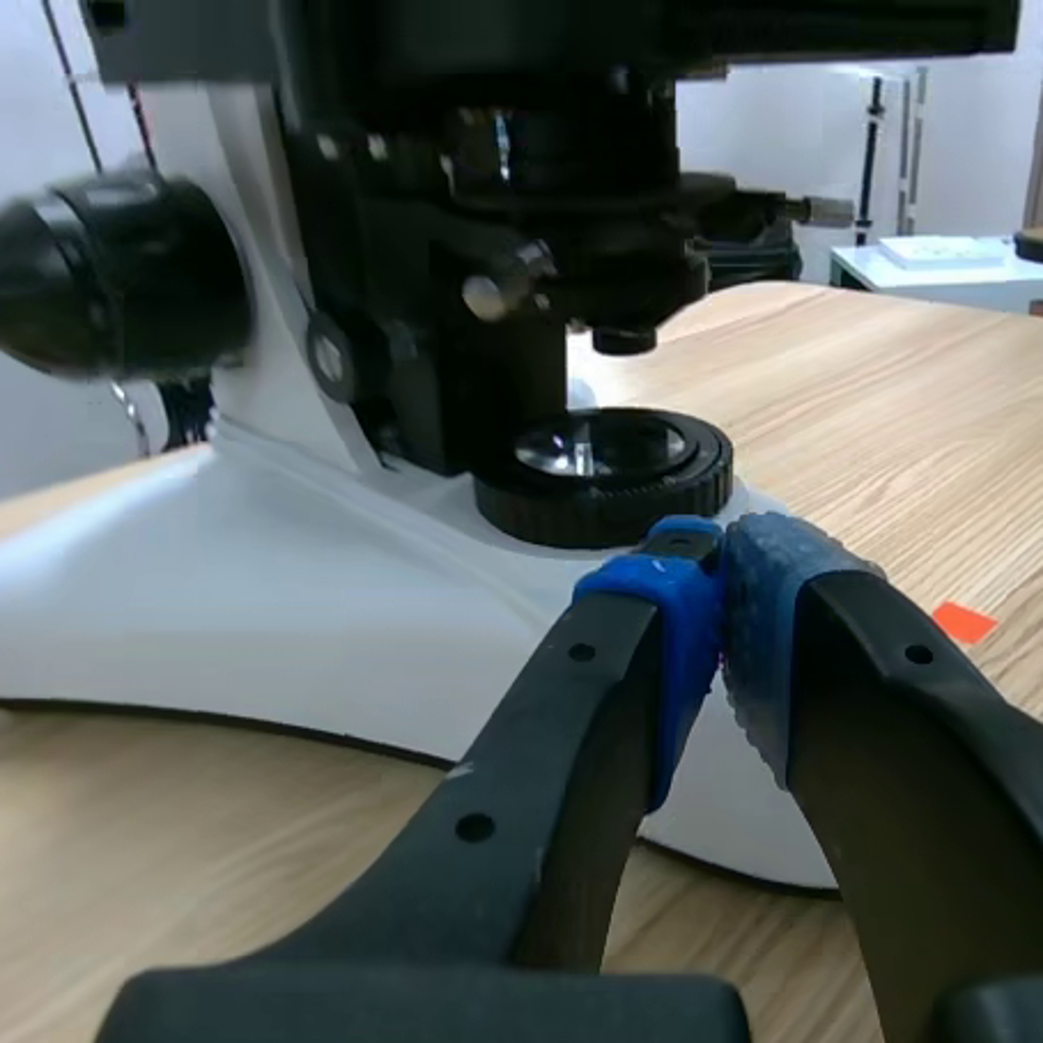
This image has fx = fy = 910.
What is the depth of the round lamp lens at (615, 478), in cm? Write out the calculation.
Real size ≈ 6.0 cm
Edge pixels: (476, 478), (731, 478)
Size in pixels = 731 - 476 = 255 px
Depth = focal length × real size / size in pixels = 910 × 6.0 / 255 = 21.4 cm
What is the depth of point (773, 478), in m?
0.417
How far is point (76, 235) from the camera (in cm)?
21.8
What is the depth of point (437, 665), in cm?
21.3
